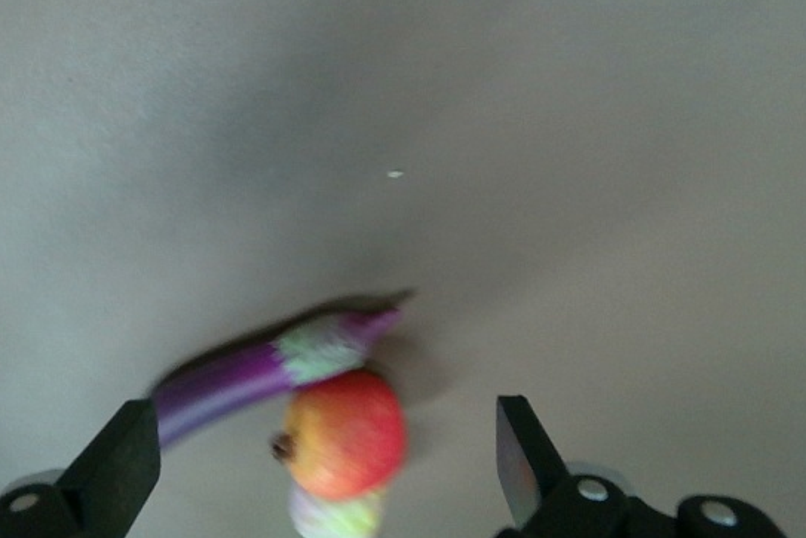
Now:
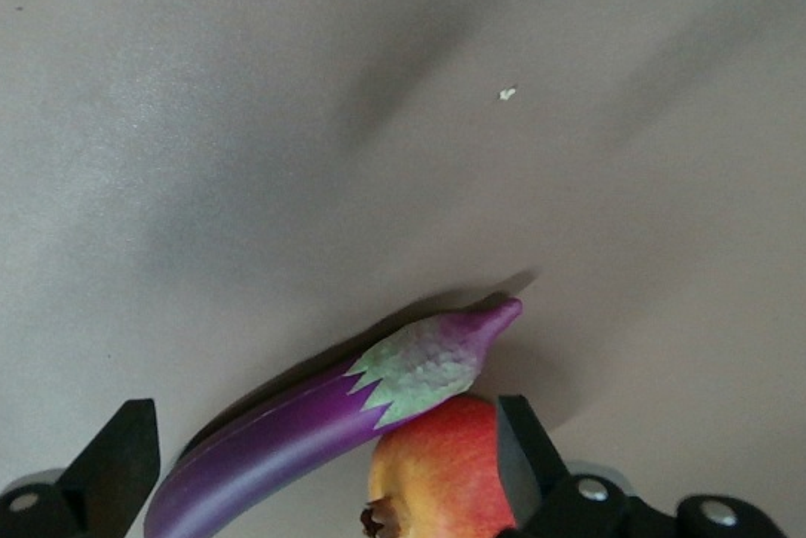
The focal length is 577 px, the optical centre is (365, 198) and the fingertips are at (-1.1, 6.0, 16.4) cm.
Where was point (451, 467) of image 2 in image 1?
[337, 418]
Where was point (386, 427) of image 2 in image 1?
[297, 386]
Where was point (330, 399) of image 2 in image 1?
[260, 362]
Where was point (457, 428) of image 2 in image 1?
[346, 392]
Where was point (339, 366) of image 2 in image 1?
[269, 340]
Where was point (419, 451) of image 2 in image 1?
[317, 404]
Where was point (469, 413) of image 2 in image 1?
[356, 383]
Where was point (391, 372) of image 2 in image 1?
[304, 349]
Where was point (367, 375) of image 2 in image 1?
[288, 349]
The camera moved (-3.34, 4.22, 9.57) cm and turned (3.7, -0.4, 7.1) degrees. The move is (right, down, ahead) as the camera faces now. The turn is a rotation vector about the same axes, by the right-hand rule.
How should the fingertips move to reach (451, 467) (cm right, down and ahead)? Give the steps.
Match in image 1: (337, 418)
Lens distortion: small
Corrected for the turn = (337, 418) rotated by (-3.7, 0.4, -7.1) degrees = (371, 463)
Shift in x = 371 − 451 = -80 px
Pixels from centre = 371 − 365 = 6 px
Depth = (focal length × move right − pixels from centre × move ahead) / shift = (577 × (-3.34) − 6 × 9.57) / (-80) = (-1927.18 − 57.42) / (-80) = -1984.6 / (-80) = 24.8 cm
Right of the camera = (x − centre x) × depth / focal length = (451 − 365) × 24.8 / 577 = 3.7 cm
Down from the camera = (y − centre y) × depth / focal length = (467 − 198) × 24.8 / 577 = 11.6 cm
From the fingertips = (right, down, depth) − fingertips = (3.7, 11.6, 24.8) − (-1.1, 6.0, 16.4) = (4.8, 5.6, 8.4) cm
Is that point where the fingertips would close? no
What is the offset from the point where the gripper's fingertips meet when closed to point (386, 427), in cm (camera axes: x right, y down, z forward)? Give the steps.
Match in image 1: (297, 386)
Lens distortion: small
Corrected for the turn = (297, 386) rotated by (-3.7, 0.4, -7.1) degrees = (326, 435)
Shift in x = 326 − 386 = -60 px
Pixels from centre = 326 − 365 = -39 px
Depth = (focal length × move right − pixels from centre × move ahead) / shift = (577 × (-3.34) − (-39) × 9.57) / (-60) = (-1927.18 − (-373.23)) / (-60) = -1553.95 / (-60) = 25.9 cm
Right of the camera = (x − centre x) × depth / focal length = (386 − 365) × 25.9 / 577 = 0.9 cm
Down from the camera = (y − centre y) × depth / focal length = (427 − 198) × 25.9 / 577 = 10.3 cm
From the fingertips = (right, down, depth) − fingertips = (0.9, 10.3, 25.9) − (-1.1, 6.0, 16.4) = (2.0, 4.3, 9.5) cm
Is that point where the fingertips would close? no
